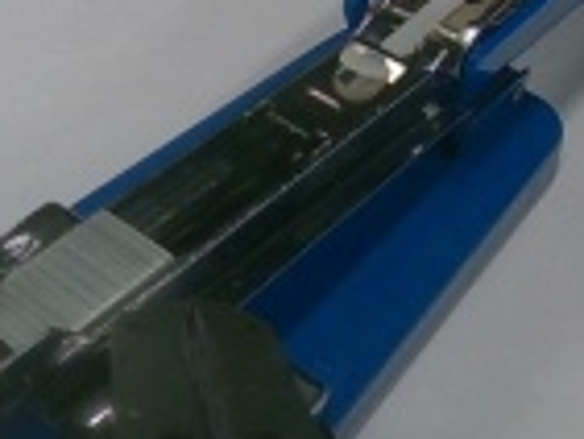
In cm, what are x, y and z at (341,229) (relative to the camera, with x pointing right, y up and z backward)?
(0.7, -0.2, -13.9)

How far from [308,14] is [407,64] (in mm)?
68

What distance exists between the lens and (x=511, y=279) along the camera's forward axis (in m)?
0.162

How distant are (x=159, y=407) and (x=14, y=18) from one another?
5.61 inches

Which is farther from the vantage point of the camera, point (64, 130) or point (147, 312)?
point (64, 130)

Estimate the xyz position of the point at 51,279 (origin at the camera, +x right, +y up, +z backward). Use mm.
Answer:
(-27, -7, -100)

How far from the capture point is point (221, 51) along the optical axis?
19.7 centimetres

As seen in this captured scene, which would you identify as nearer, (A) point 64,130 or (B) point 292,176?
(B) point 292,176

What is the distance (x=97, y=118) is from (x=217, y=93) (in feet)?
0.083

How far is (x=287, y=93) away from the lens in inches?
5.40

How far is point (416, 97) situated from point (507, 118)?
0.106 ft

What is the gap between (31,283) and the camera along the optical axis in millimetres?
100

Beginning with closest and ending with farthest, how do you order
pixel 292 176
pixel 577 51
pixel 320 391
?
pixel 320 391 → pixel 292 176 → pixel 577 51

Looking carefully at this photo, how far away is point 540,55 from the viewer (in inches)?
8.21

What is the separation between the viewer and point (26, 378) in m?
0.093

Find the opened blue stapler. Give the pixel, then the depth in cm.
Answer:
[378,180], 14.1 cm

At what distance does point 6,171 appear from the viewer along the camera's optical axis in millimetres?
163

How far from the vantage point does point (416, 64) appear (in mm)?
148
